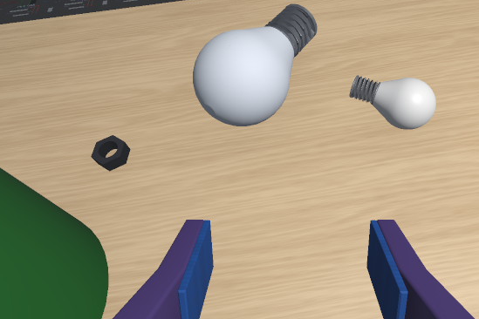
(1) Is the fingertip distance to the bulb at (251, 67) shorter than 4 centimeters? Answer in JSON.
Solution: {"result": false}
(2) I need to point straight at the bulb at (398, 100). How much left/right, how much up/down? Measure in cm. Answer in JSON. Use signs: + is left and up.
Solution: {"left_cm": -5.7, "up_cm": 4.7}
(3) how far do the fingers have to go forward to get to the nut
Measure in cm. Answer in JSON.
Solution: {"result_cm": 5.9}
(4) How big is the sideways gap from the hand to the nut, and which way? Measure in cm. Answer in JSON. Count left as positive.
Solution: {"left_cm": 10.2}
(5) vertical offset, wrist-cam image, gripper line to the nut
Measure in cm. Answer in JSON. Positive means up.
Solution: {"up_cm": 1.7}
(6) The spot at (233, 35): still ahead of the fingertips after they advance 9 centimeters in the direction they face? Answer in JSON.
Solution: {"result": false}
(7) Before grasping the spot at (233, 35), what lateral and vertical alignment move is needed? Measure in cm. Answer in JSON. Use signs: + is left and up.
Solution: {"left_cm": 2.8, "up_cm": 8.0}
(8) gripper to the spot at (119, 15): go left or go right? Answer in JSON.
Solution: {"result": "left"}
